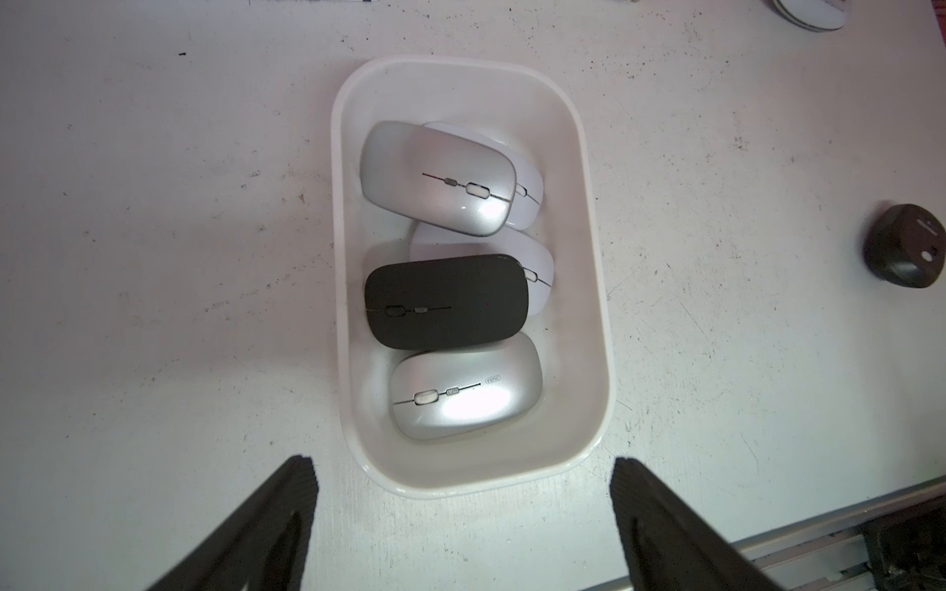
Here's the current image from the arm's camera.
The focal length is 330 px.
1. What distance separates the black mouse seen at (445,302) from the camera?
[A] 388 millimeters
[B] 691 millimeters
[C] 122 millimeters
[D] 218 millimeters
D
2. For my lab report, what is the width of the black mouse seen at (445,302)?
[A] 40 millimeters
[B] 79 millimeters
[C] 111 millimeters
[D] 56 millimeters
D
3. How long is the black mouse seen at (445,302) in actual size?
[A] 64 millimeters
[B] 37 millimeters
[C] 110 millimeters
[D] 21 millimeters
C
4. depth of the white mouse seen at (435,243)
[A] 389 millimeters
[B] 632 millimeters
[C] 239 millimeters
C
